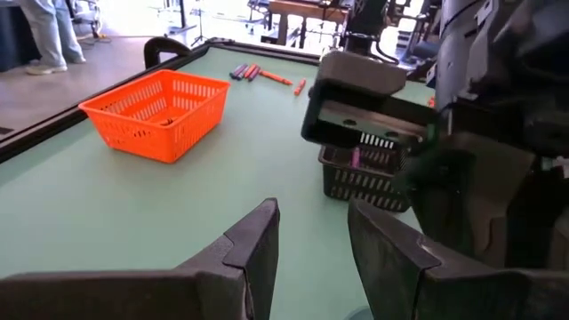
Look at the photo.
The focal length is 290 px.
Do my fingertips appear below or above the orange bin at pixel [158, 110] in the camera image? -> Below
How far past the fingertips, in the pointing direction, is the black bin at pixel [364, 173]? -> Roughly 18.0 cm
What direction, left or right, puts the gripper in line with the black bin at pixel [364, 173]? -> Right
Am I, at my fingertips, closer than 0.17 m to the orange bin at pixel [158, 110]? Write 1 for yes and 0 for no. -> 0
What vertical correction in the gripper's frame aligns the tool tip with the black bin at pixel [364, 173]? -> Down: 5.8 cm
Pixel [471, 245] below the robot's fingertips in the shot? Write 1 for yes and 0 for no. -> 1
